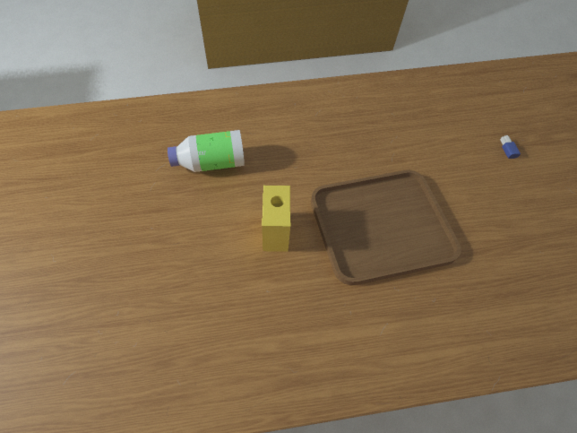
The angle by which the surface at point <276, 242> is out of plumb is 0 deg.
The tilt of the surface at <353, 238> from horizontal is 0 deg.
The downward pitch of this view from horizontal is 58 deg.
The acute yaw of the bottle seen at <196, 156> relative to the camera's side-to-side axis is 11 deg.
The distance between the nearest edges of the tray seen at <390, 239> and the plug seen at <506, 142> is 16.1 cm.
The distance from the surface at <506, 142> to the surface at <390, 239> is 28.9 cm.
